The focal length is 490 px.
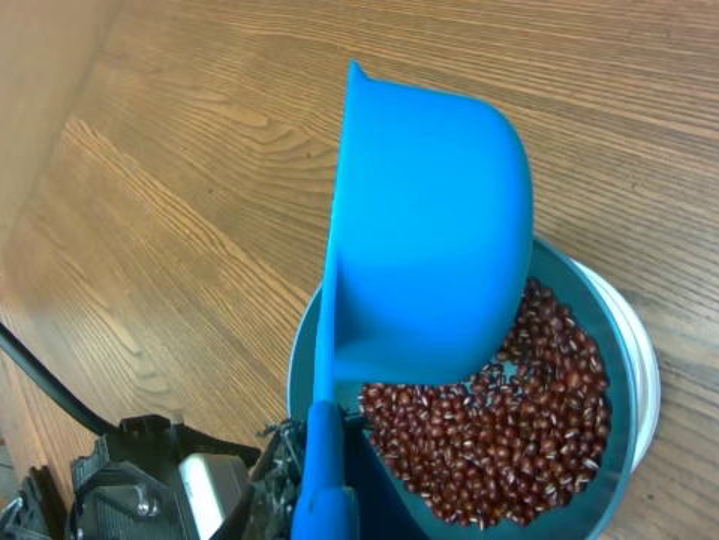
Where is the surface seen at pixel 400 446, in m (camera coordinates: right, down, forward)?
(0.023, 0.101, 0.281)

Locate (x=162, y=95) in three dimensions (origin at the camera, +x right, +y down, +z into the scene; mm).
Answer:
(-258, -229, 620)

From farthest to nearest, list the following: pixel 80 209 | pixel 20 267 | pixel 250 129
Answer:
1. pixel 20 267
2. pixel 80 209
3. pixel 250 129

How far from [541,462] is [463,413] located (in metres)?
0.045

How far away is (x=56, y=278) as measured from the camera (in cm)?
66.6

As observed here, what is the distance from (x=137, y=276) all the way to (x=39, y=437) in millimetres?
255

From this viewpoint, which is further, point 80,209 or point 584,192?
point 80,209

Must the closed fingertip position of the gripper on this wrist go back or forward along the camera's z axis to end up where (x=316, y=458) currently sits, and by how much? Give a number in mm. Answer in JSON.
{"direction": "back", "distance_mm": 22}

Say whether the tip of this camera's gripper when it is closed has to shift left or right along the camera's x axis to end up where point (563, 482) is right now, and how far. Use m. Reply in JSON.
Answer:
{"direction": "right", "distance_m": 0.100}

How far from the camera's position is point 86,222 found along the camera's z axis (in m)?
0.653

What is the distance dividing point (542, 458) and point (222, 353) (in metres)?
0.302

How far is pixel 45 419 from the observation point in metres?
0.595

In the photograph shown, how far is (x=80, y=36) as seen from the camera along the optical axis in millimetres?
759

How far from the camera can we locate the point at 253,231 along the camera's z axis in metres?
0.463

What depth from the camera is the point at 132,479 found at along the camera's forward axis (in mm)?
171

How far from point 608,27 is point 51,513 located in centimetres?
67.9

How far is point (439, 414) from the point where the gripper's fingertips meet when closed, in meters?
0.190

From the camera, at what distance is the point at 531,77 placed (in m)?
0.346

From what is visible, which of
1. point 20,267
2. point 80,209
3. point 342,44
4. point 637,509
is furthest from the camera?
point 20,267

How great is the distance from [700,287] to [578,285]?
0.103m

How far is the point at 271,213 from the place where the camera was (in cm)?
45.6

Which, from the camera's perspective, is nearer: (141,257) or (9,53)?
(141,257)

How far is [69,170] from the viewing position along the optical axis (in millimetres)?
723

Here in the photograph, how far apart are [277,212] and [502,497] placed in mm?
304

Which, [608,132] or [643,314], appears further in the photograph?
[608,132]

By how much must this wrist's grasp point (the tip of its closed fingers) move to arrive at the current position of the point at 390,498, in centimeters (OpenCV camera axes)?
(0.9, -0.4, -3.0)

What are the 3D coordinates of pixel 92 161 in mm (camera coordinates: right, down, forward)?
(-392, -159, 688)
